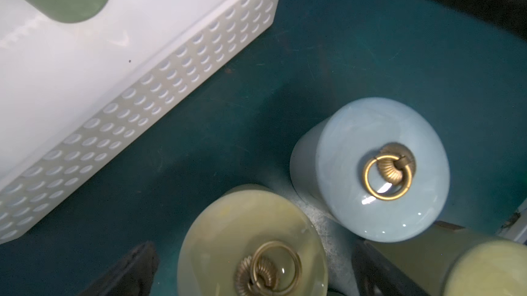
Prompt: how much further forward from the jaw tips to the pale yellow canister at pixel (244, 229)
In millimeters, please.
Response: 8 mm

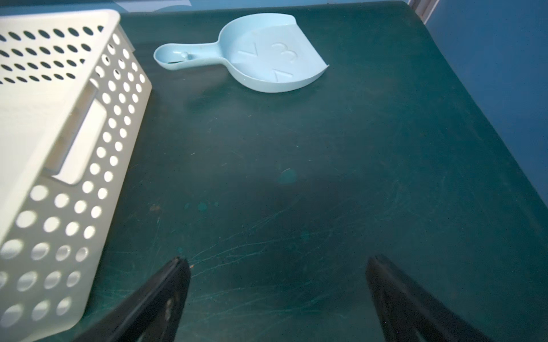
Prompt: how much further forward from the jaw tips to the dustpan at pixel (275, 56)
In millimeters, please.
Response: 240 mm

